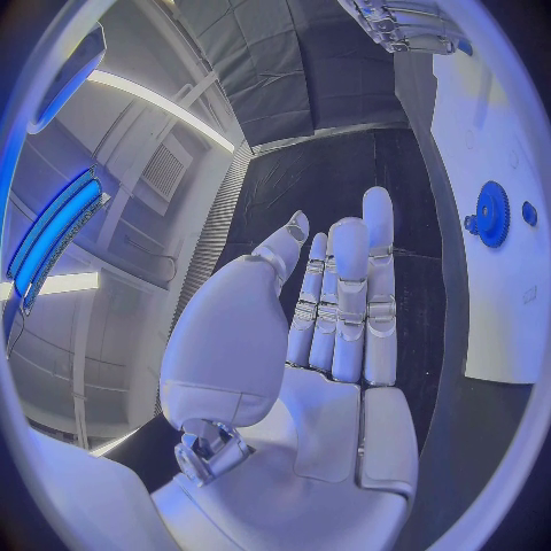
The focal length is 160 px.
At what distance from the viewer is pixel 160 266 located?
1.490m

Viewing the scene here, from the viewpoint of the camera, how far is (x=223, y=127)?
2045 mm

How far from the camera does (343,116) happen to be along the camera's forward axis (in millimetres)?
881

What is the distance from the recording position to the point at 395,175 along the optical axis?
0.699 metres

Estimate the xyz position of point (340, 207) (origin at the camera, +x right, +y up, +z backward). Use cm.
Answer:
(34.9, 31.6, -80.5)

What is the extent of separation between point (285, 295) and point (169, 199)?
5.800ft

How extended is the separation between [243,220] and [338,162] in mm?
750

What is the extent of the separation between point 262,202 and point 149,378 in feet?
5.183

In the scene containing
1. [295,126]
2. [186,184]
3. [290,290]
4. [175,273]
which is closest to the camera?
[290,290]

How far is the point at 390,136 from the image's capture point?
764 millimetres

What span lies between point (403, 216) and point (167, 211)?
225.5 cm

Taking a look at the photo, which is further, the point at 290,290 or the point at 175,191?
the point at 175,191

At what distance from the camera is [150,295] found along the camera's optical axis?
125.6 cm

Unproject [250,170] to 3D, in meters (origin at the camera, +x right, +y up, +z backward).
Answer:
(-0.255, 0.790, -1.301)

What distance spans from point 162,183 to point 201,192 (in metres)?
0.511

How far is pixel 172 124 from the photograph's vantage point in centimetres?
122.3

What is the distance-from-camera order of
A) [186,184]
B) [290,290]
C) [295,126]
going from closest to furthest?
[290,290], [295,126], [186,184]

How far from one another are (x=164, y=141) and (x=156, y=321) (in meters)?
1.658

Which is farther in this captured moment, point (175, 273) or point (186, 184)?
point (186, 184)

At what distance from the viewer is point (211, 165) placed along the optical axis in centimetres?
173.0

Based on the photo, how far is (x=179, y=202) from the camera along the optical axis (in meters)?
1.649

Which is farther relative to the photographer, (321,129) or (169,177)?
(169,177)

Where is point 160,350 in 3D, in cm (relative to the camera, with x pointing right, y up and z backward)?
(-106.8, -53.3, -110.9)
